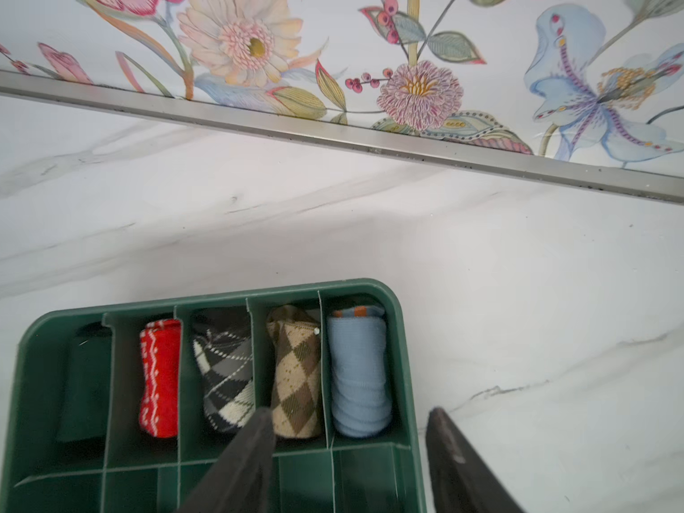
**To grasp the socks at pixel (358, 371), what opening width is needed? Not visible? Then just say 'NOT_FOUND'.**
Approximately 1.8in

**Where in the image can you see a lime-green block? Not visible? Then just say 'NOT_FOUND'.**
NOT_FOUND

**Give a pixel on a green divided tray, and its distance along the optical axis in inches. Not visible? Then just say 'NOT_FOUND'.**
(257, 304), 9.9in

